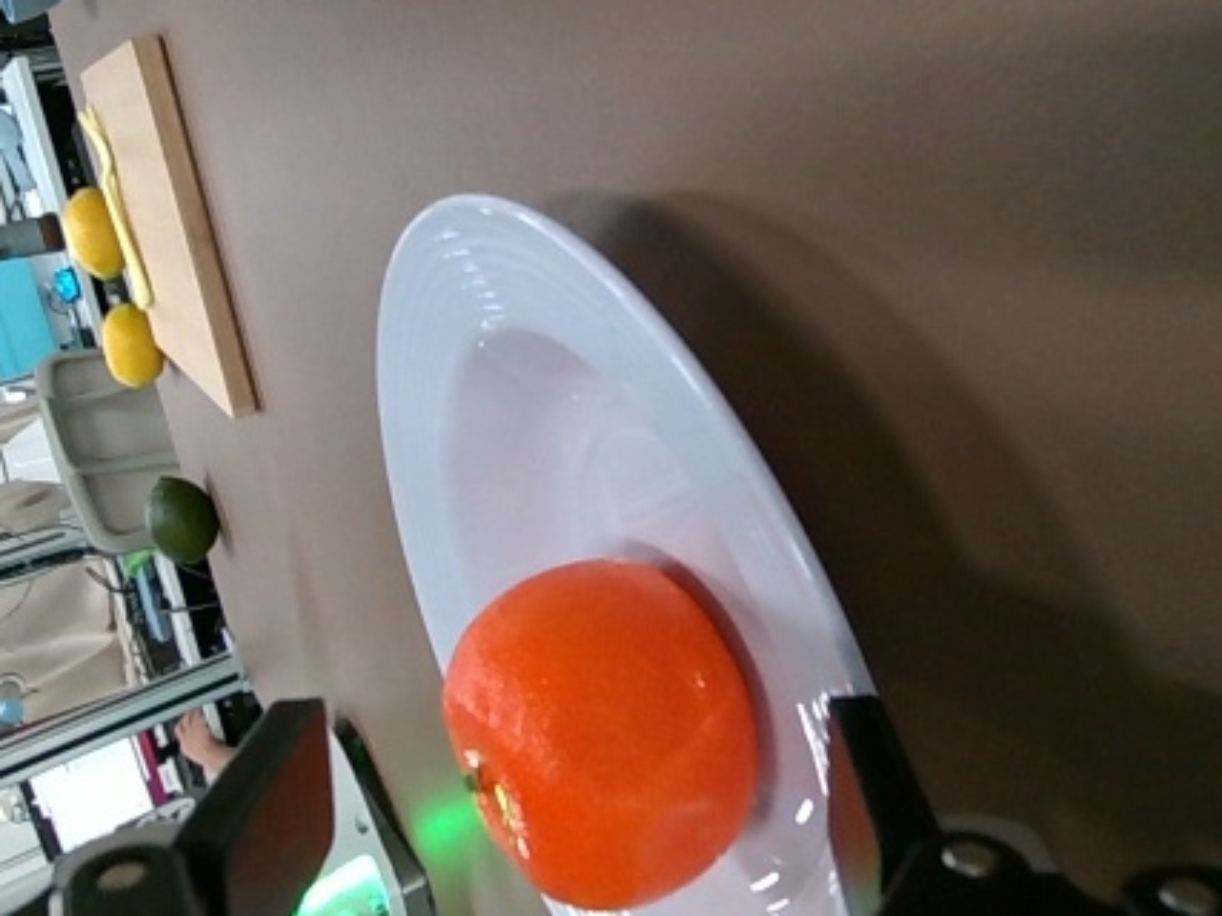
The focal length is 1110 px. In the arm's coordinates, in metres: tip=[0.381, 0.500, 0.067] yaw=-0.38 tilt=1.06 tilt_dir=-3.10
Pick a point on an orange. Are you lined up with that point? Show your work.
Orange: at (602, 728)
Spot straight below the gripper: (776, 638)
Error right in the picture ≈ -0.036 m
Error up in the picture ≈ -0.045 m
Picture right, in the arm's axes = (cos(yaw), sin(yaw)) = (cos(-0.38), sin(-0.38)) = (0.929, -0.371)
Picture up, in the arm's axes = (-sin(yaw), cos(yaw)) = (0.371, 0.929)
Move = error right × picture right + error up × picture up = -0.036 × (0.929, -0.371) + (-0.045) × (0.371, 0.929) = (-0.050, -0.028) m
Target = tip + move = (0.381, 0.500) + (-0.050, -0.028) = (0.331, 0.472) m
Length of the move = √((-0.050)² + (-0.028)²) = 0.057 m
Lined up (within 0.02 m)? 0.057 ≥ 0.02, so no
